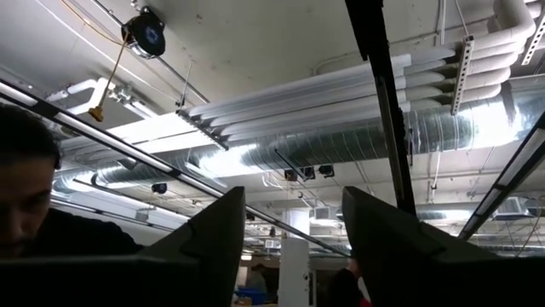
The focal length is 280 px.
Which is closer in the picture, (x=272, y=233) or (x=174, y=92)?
(x=174, y=92)

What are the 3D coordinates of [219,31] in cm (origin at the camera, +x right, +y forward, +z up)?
(-41.1, 218.1, 95.0)

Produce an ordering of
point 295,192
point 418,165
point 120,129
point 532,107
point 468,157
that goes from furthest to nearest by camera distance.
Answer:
1. point 295,192
2. point 418,165
3. point 468,157
4. point 120,129
5. point 532,107

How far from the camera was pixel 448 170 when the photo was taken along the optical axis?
400.8 centimetres

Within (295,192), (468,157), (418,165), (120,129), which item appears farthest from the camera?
(295,192)

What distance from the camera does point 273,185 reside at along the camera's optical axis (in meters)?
4.706

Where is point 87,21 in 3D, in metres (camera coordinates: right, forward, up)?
(-1.391, 2.068, 0.977)

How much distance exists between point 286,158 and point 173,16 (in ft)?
5.620

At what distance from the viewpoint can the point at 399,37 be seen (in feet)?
6.962

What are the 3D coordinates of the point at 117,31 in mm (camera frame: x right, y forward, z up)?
(-1213, 2168, 942)

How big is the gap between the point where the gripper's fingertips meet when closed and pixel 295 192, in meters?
5.205

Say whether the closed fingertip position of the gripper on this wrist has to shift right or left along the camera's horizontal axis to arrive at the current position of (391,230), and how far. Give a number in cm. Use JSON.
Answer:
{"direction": "right", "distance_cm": 2.1}

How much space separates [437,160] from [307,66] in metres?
2.477

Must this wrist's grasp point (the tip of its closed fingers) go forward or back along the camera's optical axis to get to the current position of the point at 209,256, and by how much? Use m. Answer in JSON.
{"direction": "back", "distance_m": 0.048}

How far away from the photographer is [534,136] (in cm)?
173.2

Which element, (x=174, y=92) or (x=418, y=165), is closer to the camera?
(x=174, y=92)

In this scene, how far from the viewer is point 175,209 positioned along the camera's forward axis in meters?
6.598

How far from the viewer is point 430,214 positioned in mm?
4762

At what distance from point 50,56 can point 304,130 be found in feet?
7.886

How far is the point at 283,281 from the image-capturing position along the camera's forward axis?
5633 millimetres

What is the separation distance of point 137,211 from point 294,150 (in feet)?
14.676

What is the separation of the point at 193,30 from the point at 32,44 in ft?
4.526

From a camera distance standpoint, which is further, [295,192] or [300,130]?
[295,192]

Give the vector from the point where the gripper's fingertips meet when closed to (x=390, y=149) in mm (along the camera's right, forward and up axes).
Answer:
(276, 553, 22)

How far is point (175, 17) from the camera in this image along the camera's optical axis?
6.850 ft

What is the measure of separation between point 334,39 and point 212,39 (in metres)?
0.987

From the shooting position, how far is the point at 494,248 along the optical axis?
5.282 m
